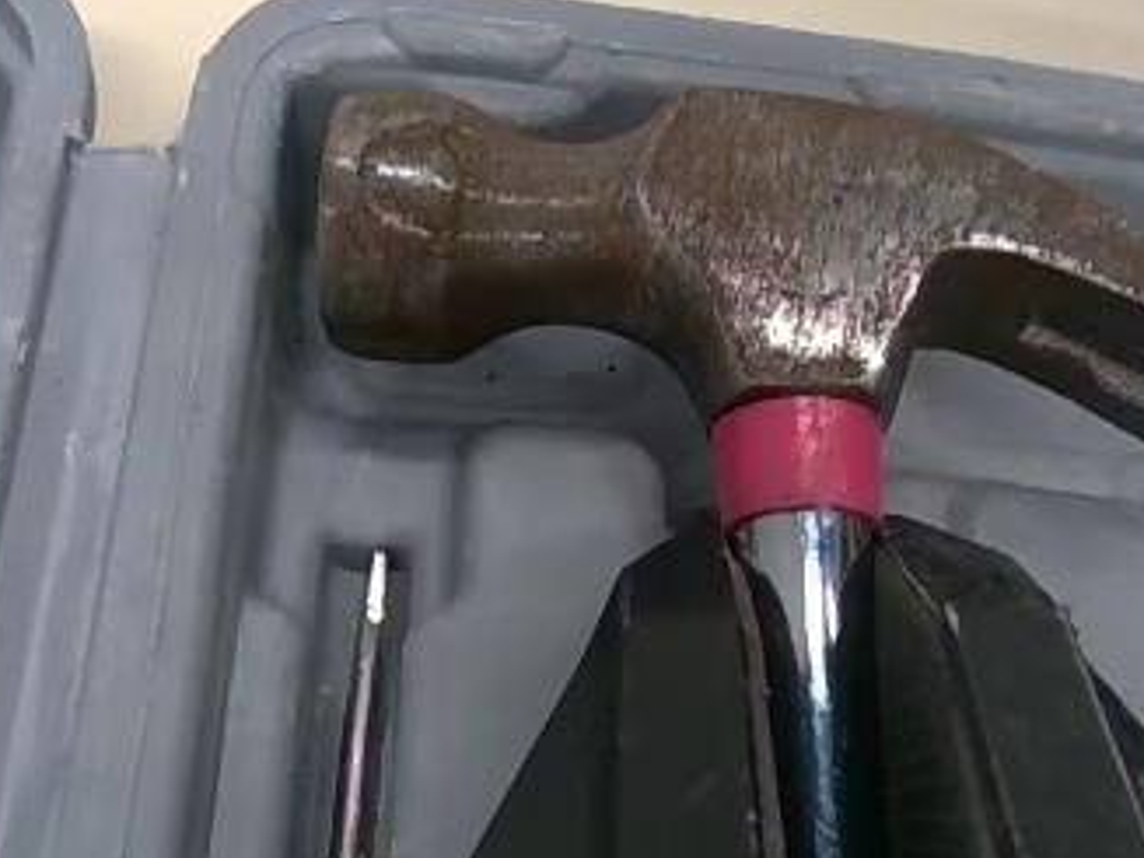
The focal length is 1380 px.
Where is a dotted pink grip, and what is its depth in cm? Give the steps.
Location: (792, 453)
Endpoints: (716, 464), (880, 456)
Apparent size = √((880 − 716)² + (464 − 456)²) = 164 px
Actual size ≈ 1.2 cm
Depth = focal length × actual size ÷ apparent size = 1380 × 1.2 ÷ 164 = 10.1 cm
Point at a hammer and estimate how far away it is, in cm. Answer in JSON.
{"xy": [785, 243], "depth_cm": 10.2}
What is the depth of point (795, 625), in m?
0.09
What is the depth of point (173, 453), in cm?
10.0
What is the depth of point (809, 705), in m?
0.09
